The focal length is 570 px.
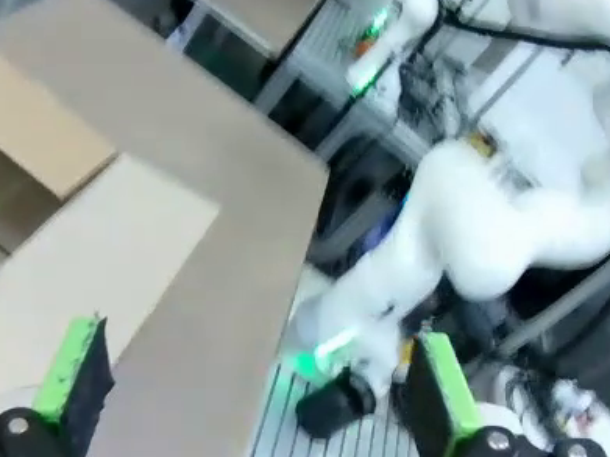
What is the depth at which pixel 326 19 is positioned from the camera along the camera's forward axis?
6.694 feet

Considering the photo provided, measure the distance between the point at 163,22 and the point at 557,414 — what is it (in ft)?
7.563

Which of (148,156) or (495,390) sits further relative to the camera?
(495,390)

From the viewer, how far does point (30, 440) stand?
87mm

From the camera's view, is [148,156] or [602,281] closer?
[148,156]

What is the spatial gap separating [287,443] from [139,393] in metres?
0.335

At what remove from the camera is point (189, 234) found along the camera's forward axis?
56.9 centimetres

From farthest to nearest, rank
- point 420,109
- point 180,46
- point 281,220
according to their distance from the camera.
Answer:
point 420,109 > point 180,46 > point 281,220

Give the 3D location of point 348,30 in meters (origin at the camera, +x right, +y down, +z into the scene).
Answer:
(0.184, -0.770, 2.124)

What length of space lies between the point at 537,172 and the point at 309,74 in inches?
34.44

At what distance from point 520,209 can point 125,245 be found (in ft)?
1.783

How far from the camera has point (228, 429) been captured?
587 mm

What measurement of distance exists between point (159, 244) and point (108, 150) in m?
0.121

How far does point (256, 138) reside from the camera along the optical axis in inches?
37.93

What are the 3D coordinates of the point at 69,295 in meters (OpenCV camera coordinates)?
(-0.193, 0.058, 0.439)

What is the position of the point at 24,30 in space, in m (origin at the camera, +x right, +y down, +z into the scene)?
(-0.425, -0.304, 0.754)

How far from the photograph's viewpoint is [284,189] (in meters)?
0.926

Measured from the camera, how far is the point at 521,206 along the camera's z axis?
77.6 centimetres

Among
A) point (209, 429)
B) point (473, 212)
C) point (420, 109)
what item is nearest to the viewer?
point (209, 429)

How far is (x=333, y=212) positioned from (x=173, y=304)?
5.232 feet

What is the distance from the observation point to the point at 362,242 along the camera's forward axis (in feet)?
7.111

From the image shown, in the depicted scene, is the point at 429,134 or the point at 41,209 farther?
the point at 429,134

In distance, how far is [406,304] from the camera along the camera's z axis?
2.825 feet
